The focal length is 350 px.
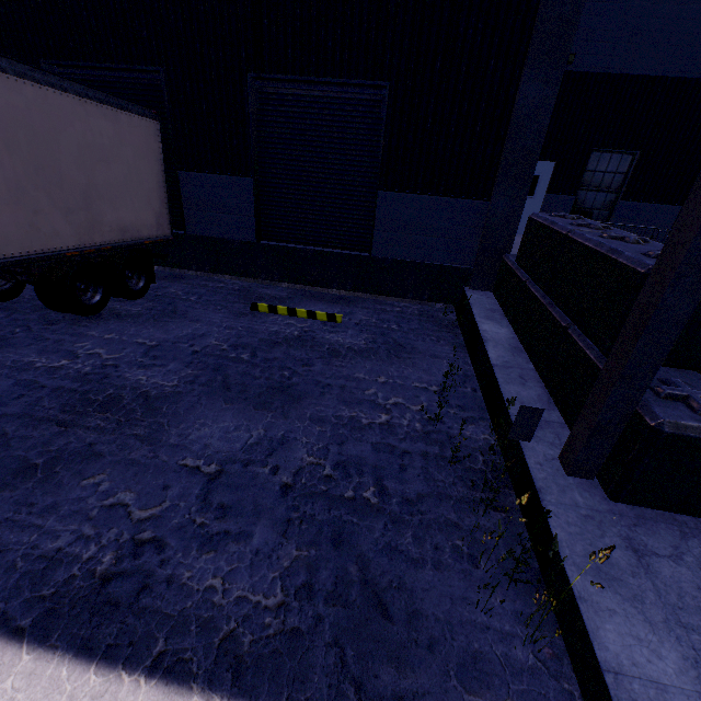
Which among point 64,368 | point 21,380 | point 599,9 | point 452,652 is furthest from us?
point 599,9

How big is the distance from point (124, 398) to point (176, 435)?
1204 mm

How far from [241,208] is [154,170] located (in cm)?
202

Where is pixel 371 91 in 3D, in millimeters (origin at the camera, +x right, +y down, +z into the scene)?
(453, -5488, 7426)

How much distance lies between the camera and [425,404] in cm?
526

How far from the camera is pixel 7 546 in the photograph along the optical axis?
283 centimetres

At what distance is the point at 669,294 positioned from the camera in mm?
2582

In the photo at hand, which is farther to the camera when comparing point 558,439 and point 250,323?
point 250,323

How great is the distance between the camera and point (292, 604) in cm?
263

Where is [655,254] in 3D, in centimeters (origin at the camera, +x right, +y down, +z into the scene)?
(304, -95, 349)

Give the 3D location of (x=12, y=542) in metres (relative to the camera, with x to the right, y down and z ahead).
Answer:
(-2.76, 1.57, 2.86)

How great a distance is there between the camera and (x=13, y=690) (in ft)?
6.81

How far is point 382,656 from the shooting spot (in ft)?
7.83

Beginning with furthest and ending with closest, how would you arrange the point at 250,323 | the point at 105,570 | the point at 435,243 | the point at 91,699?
the point at 435,243, the point at 250,323, the point at 105,570, the point at 91,699

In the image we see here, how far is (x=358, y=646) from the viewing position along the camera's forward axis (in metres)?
2.42

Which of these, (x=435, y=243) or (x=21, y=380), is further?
(x=435, y=243)

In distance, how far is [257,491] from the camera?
140 inches

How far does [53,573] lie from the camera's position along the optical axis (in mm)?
2678

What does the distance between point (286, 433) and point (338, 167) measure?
6.52 metres

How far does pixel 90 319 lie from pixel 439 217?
774 cm

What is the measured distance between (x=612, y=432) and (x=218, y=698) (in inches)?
143

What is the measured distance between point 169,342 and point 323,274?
14.0 ft

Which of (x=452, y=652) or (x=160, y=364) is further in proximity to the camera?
(x=160, y=364)
